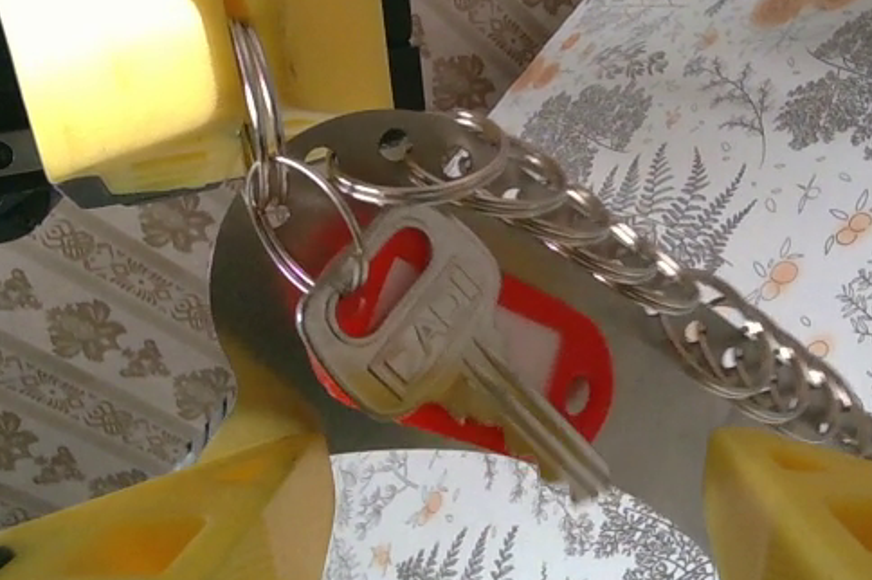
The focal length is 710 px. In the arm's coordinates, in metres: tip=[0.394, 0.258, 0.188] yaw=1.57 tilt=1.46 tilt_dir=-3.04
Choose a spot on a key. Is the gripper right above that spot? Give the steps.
Key: at (420, 344)
Where the gripper would land: (518, 463)
Gap right in the image ≈ 0.005 m (as if seen from straight overhead; perspective puts the point's pixel left of the landing spot)
Gap up in the image ≈ 0.001 m
Image right, in the arm's axes = (cos(yaw), sin(yaw)) = (cos(1.57), sin(1.57)) = (0.001, 1.000)
Image up, in the arm's axes = (-sin(yaw), cos(yaw)) = (-1.000, 0.001)
Move = gap right × image right + gap up × image up = 0.005 × (0.001, 1.000) + 0.001 × (-1.000, 0.001) = (-0.001, 0.005) m
New position = tip + move = (0.394, 0.258) + (-0.001, 0.005) = (0.393, 0.263) m
Length of the move = √((-0.001)² + 0.005²) = 0.005 m
Lined up (within 0.02 m)? 0.005 < 0.02, so yes
